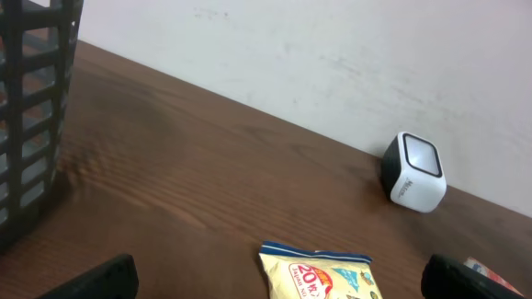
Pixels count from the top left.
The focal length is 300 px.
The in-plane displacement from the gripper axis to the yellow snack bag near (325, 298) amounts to 4.3 cm to the right and 13.9 cm down.
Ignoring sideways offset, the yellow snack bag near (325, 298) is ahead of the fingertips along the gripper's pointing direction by 10.6 cm.
